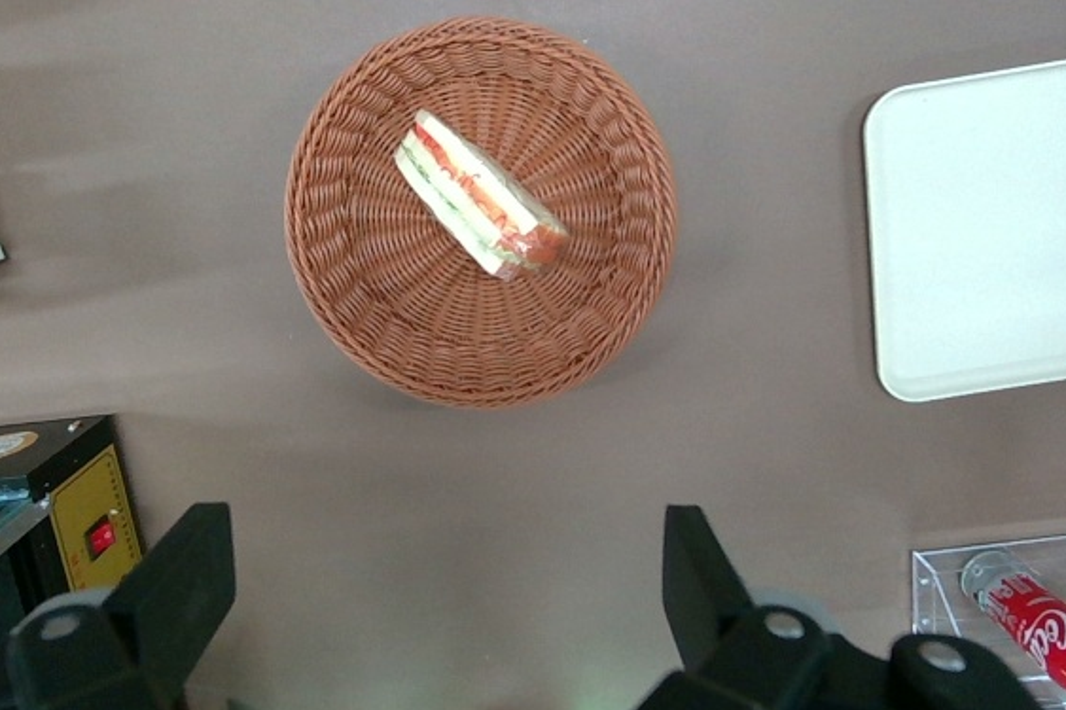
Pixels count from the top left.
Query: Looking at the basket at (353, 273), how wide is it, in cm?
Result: Roughly 29.0 centimetres.
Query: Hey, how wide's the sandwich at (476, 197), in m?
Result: roughly 0.053 metres
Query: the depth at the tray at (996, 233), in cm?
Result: Somewhere near 60.1 centimetres.
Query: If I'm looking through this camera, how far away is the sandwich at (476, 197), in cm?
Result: About 49.5 centimetres from the camera.
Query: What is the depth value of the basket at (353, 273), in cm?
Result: It's roughly 59.7 centimetres from the lens.
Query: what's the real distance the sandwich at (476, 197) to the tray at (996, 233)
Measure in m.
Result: About 0.438 metres.
